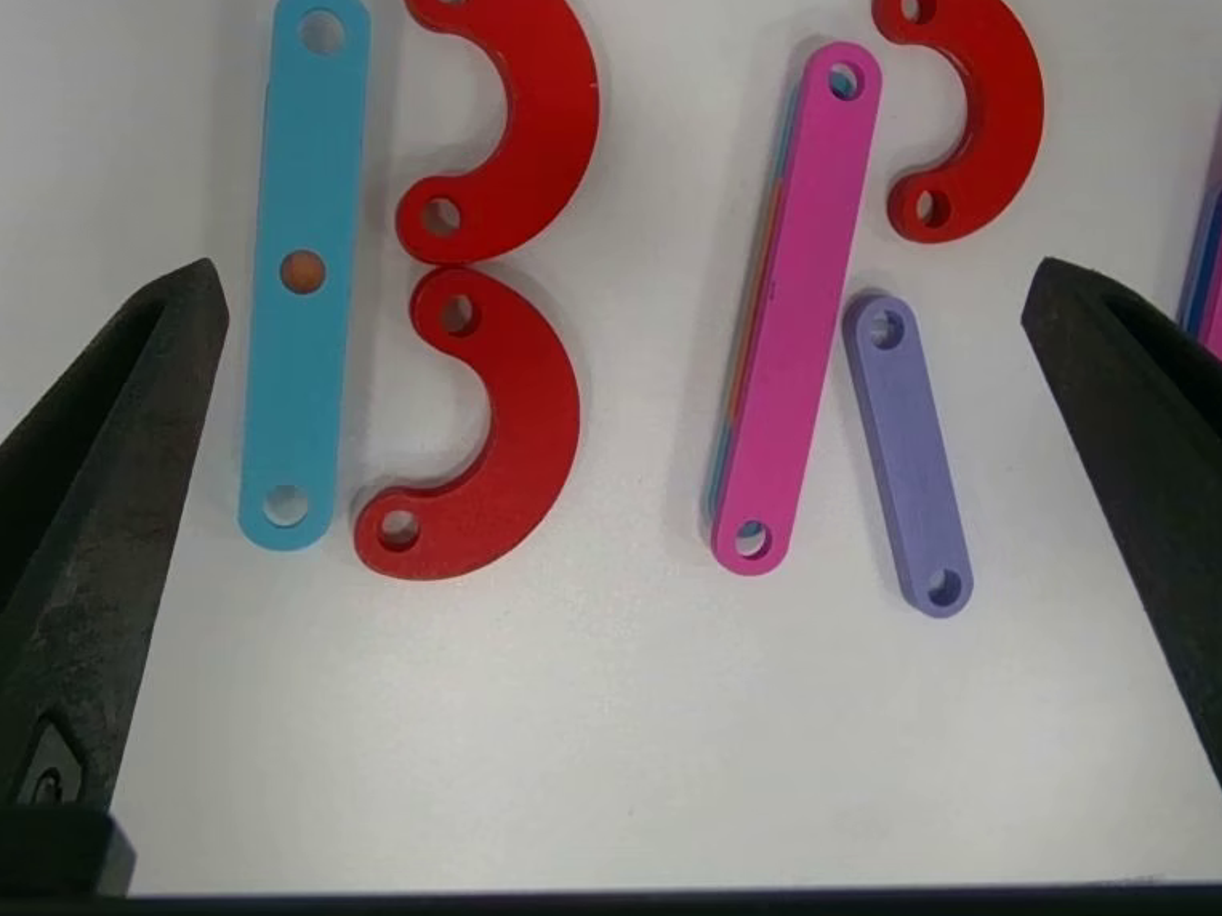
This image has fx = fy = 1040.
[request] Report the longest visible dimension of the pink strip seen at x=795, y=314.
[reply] 13.1 cm.
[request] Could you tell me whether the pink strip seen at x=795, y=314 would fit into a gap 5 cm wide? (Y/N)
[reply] Y.
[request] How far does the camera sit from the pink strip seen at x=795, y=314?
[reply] 25.0 cm.
